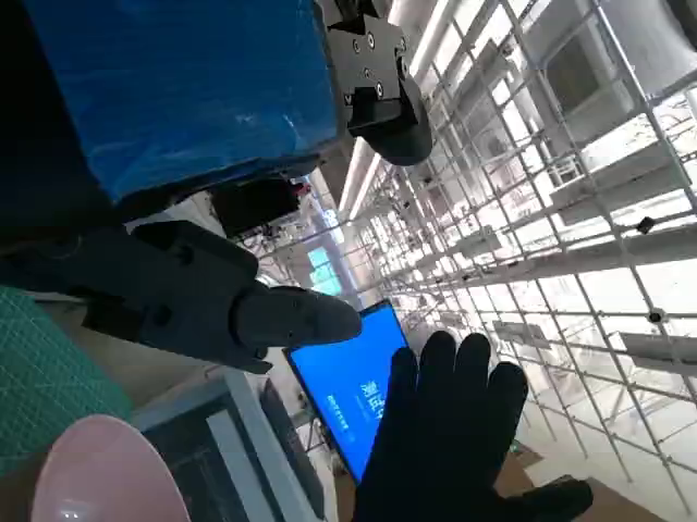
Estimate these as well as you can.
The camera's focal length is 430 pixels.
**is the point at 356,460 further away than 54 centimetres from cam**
Yep

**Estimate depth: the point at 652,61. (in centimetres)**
224.7 centimetres

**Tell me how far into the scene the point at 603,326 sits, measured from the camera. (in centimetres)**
349.2 centimetres

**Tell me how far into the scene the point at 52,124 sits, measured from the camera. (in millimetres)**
49 millimetres

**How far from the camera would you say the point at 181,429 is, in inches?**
45.7 inches

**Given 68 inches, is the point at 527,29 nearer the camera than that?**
Nope

